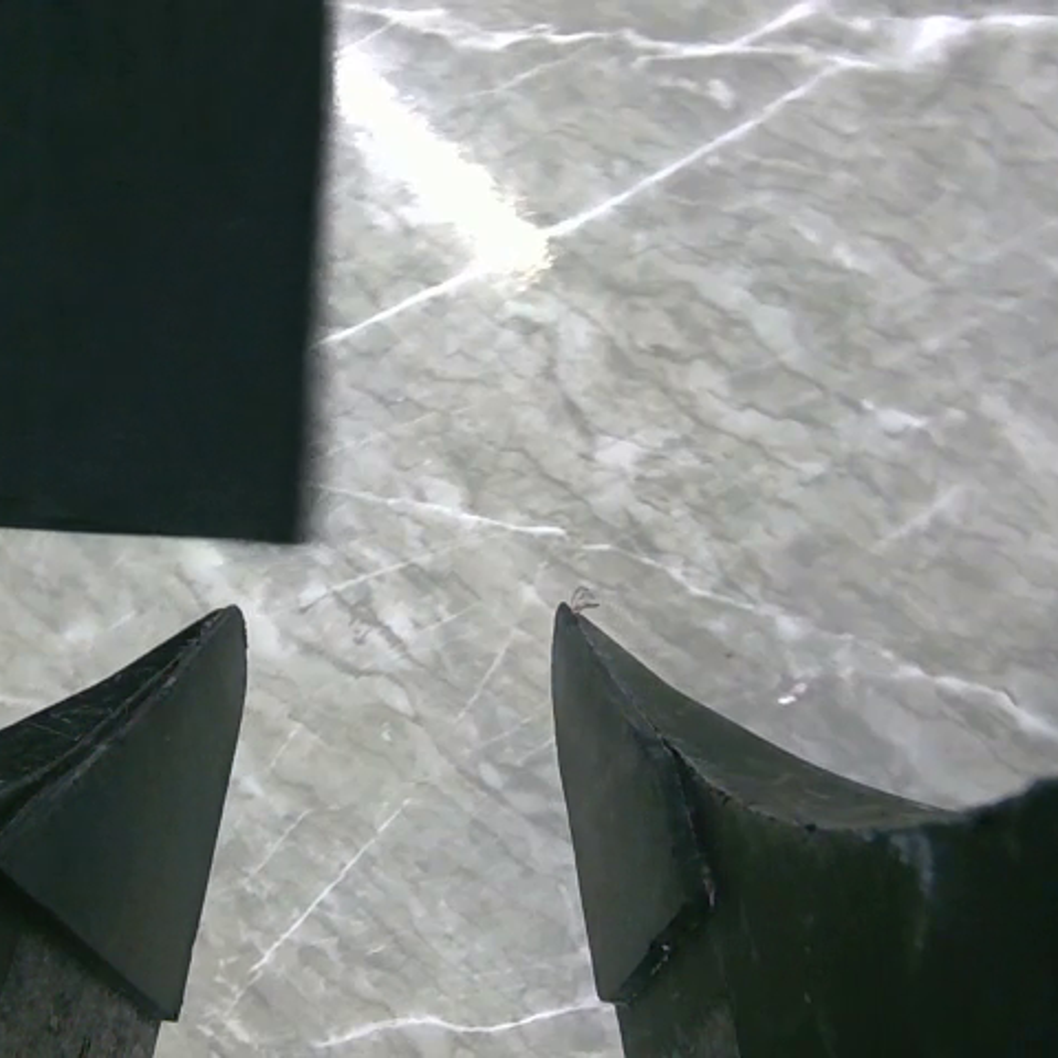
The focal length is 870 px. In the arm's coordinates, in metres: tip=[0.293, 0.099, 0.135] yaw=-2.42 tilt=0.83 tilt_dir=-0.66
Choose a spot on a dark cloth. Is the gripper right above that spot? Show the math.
Dark cloth: pixel (7, 232)
Going straight down, the gripper lands at: (495, 557)
Error right in the picture ~ -0.167 m
Error up in the picture ~ 0.108 m
Picture right, in the arm's axes = (cos(yaw), sin(yaw)) = (cos(-2.42), sin(-2.42)) = (-0.751, -0.661)
Picture up, in the arm's axes = (-sin(yaw), cos(yaw)) = (0.661, -0.751)
Move = error right * picture right + error up * picture up = -0.167 * (-0.751, -0.661) + 0.108 * (0.661, -0.751) = (0.197, 0.029) m
Target = tip + move = (0.293, 0.099) + (0.197, 0.029) = (0.490, 0.128) m
Distance to move = sqrt(0.197**2 + 0.029**2) = 0.199 m
Lined up (within 0.02 m)? 0.199 >= 0.02, so no
